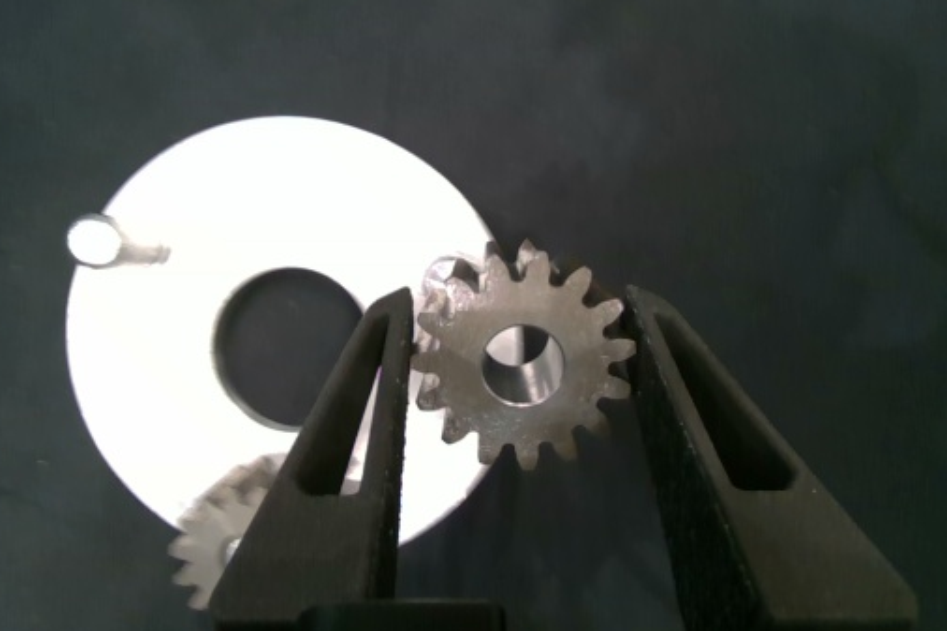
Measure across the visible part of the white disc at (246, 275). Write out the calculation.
Physical size: about 12.7 cm
Opposite edges: (92, 435), (379, 137)
Size in the image = sqrt((379 - 92)^2 + (435 - 137)^2) = 414 px
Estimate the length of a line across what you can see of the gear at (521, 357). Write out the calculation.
Physical size: about 3.5 cm
Opposite edges: (427, 303), (596, 400)
Size in the image = sqrt((596 - 427)^2 + (400 - 303)^2) = 195 px
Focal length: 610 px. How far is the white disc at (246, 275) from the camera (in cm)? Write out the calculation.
Depth = focal length * physical size / size in the image = 610 * 12.7 / 414 = 18.7 cm
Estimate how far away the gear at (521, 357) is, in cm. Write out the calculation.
Depth = focal length * physical size / size in the image = 610 * 3.5 / 195 = 10.9 cm
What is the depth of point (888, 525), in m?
0.194
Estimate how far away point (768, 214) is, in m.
0.184
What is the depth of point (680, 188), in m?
0.183
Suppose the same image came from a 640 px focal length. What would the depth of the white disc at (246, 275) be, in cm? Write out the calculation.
Depth = focal length * physical size / size in the image = 640 * 12.7 / 414 = 19.6 cm
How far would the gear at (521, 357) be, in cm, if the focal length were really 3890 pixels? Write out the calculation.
Depth = focal length * physical size / size in the image = 3890 * 3.5 / 195 = 69.8 cm
